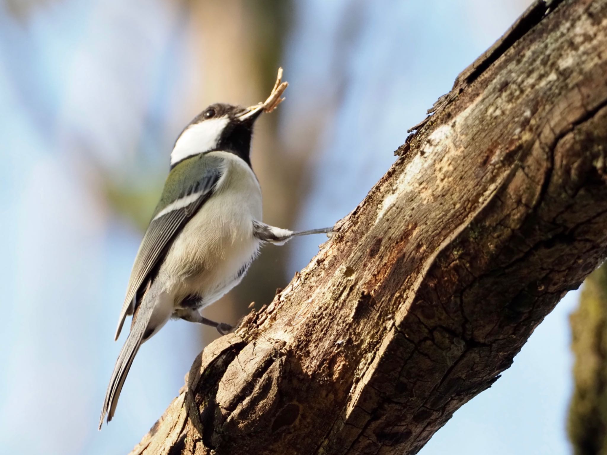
Question: Next: the small bird at [198, 230] or the spot at [471, 124], which is closer to the camera?
Answer: spot at [471, 124]

Question: In terms of distance from the camera, does the spot at [291, 31] exceed the spot at [549, 4]? Answer yes or no.
Answer: Yes

Question: Could you estimate how far the spot at [364, 329] is from the camera, in centimeters? No need to be exact. Just the number.
Answer: 22

Question: dist the spot at [471, 124] to the small bird at [198, 230], in centimeters? No need to be exact. Just the number.
Answer: 13

